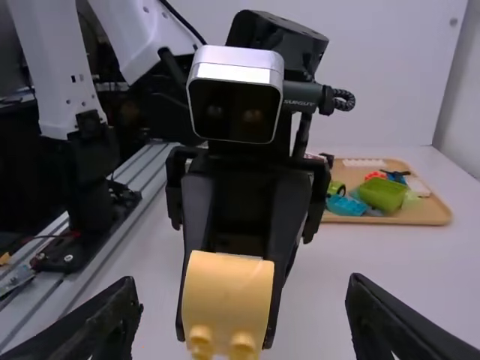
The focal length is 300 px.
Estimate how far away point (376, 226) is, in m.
0.488
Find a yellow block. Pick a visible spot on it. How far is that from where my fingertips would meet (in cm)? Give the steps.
Where the fingertips would meet: pixel (243, 291), depth ≈ 9.5 cm
Yellow block: pixel (227, 288), depth ≈ 10.3 cm
Forward = object depth − fingertip depth = 10.3 − 9.5 = 0.8 cm
Right of the fingertips ≈ -0.5 cm
Down from the fingertips ≈ 0.2 cm
Straight-line distance = √(forward² + right² + down²) = √(0.8² + (-0.5)² + 0.2²) = 1.0 cm
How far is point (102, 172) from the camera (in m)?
0.401
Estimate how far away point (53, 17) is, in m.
0.306
